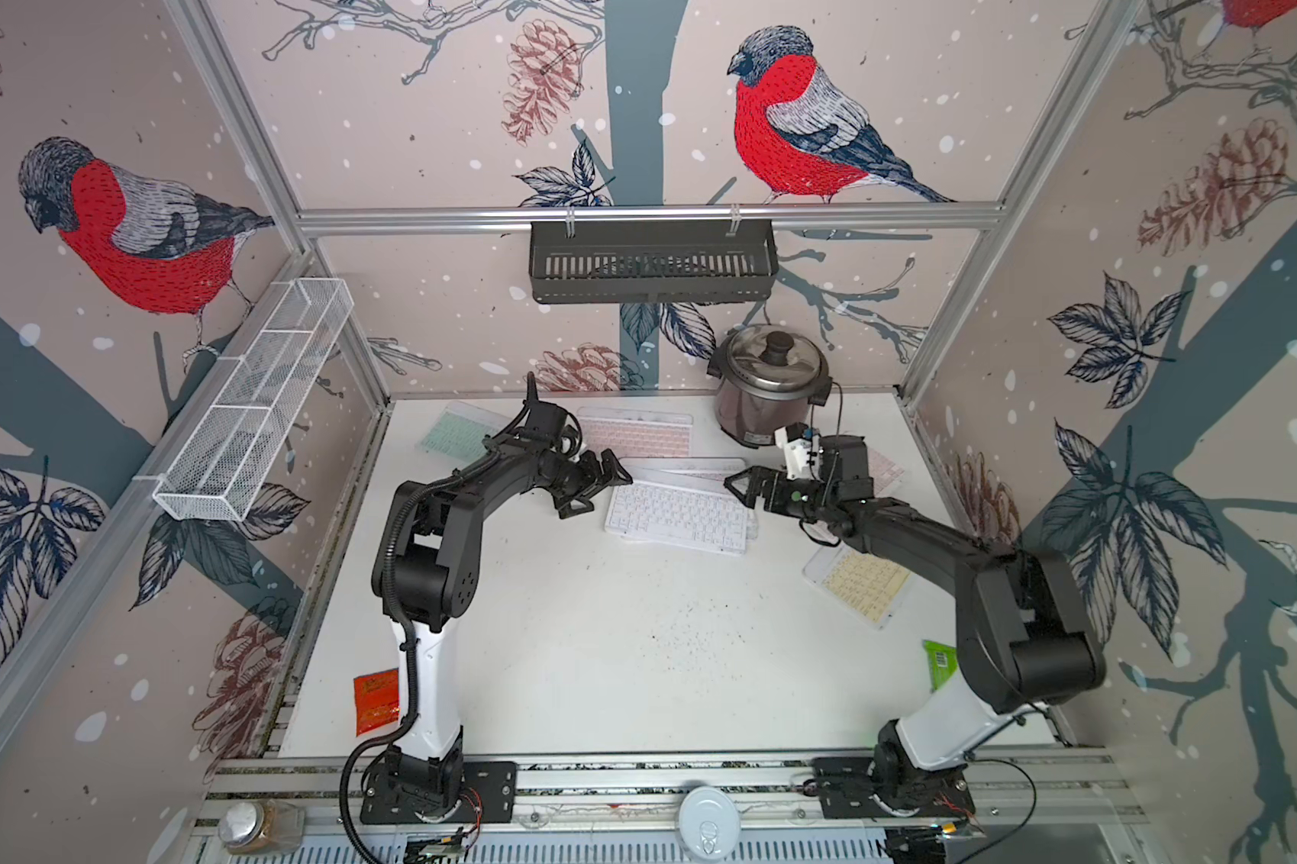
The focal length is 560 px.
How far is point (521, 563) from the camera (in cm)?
97.5
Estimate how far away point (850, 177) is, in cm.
92.3
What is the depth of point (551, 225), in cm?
92.5
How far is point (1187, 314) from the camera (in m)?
0.624
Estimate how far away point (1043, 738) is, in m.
0.800
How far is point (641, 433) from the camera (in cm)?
115.3
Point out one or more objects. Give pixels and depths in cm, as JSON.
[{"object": "yellow keyboard", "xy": [714, 522], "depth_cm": 100.1}, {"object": "aluminium front rail", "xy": [1101, 794], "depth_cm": 74.8}, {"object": "white round cap", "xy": [710, 818], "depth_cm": 68.0}, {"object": "black hanging basket", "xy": [572, 261], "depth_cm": 95.6}]
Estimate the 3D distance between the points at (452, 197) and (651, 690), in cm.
86.4
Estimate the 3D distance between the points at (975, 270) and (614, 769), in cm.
103.8
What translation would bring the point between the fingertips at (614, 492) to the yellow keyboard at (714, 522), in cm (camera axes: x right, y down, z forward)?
18.2, 5.5, 1.0
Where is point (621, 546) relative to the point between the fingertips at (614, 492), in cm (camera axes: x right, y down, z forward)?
1.2, 9.8, 1.2
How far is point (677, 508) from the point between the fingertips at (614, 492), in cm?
12.0
